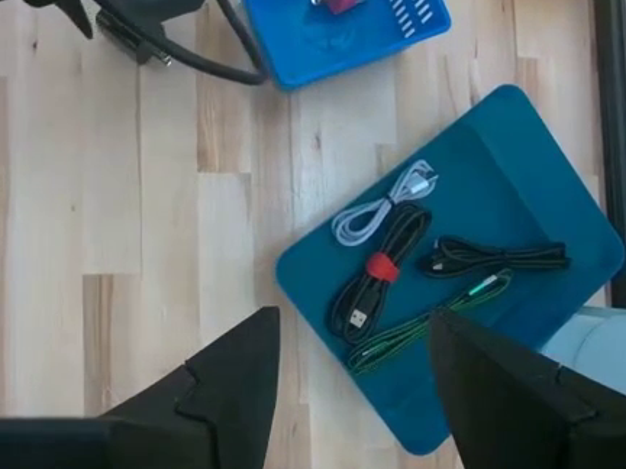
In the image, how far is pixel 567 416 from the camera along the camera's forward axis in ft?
0.196

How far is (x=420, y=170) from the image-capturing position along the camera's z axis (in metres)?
0.417

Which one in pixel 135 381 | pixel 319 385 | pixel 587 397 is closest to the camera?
pixel 587 397

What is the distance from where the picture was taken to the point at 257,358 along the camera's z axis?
3.15 inches

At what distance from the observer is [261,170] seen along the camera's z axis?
397 millimetres

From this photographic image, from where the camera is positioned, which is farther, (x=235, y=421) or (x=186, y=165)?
(x=186, y=165)

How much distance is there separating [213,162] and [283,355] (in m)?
0.169

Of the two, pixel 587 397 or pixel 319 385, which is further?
pixel 319 385

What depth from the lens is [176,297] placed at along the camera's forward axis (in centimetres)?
37.4

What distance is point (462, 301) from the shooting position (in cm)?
41.0

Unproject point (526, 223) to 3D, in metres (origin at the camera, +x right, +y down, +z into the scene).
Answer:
(0.206, -0.010, 0.453)

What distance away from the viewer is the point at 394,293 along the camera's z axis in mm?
416

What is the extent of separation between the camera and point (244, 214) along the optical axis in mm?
391

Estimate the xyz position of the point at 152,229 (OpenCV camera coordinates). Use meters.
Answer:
(-0.127, -0.004, 0.373)

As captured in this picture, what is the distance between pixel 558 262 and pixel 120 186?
386mm

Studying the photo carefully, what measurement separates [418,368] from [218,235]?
21.0 cm

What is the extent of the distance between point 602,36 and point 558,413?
0.545m

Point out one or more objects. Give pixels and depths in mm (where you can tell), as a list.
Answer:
- white cable [381,204]
- blue bin [542,293]: 434 mm
